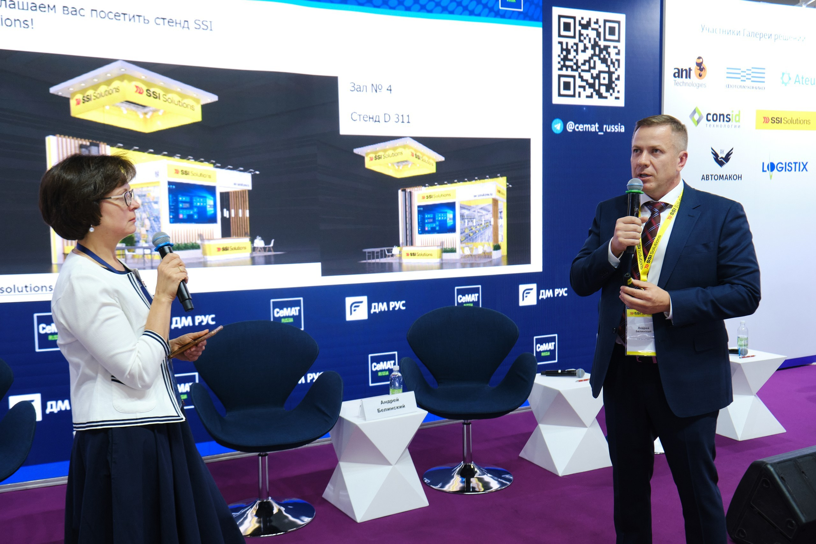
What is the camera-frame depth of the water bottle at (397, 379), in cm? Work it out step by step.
Edge pixels: (396, 365), (396, 393)
True span across the line of sight ≈ 14.7 cm
Span in pixels = 393 − 365 = 28 px
Focal length ≈ 720 px
Depth = focal length × true span ÷ span in pixels = 720 × 14.7 ÷ 28 = 378.0 cm
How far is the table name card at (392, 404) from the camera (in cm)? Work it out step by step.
Edge pixels: (362, 410), (415, 401)
True span across the line of sight ≈ 26.8 cm
Span in pixels = √((415 − 362)² + (410 − 401)²) = 54 px
Depth = focal length × true span ÷ span in pixels = 720 × 26.8 ÷ 54 = 357.3 cm
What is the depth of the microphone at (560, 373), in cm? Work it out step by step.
Edge pixels: (540, 373), (585, 373)
True span across the line of sight ≈ 26.6 cm
Span in pixels = 585 − 540 = 45 px
Depth = focal length × true span ÷ span in pixels = 720 × 26.6 ÷ 45 = 425.6 cm
